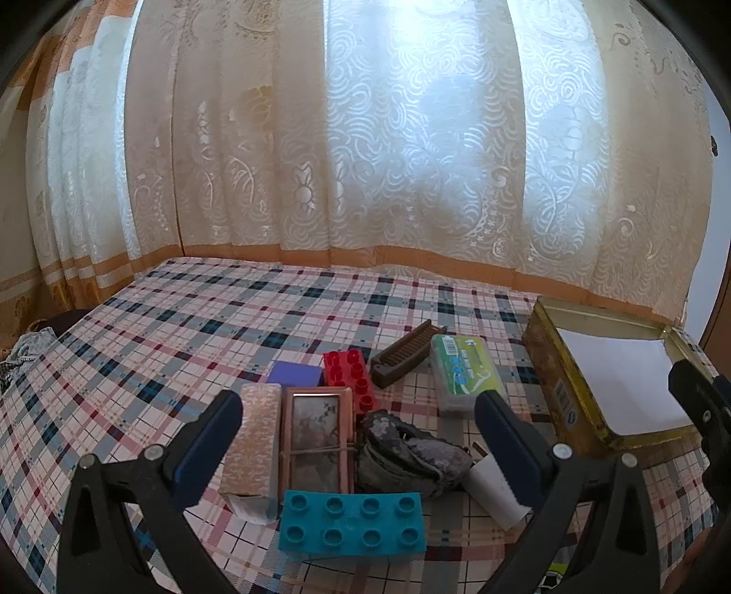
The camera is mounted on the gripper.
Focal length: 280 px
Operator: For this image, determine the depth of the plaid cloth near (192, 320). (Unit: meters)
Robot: 0.291 m
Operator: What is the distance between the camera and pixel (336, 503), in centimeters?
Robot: 10.3 cm
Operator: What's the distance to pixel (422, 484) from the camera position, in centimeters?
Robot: 12.3 cm
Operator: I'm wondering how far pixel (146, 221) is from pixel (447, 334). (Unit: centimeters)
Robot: 57.2 cm
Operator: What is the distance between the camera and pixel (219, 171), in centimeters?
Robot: 37.1 cm
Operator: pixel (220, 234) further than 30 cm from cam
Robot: Yes
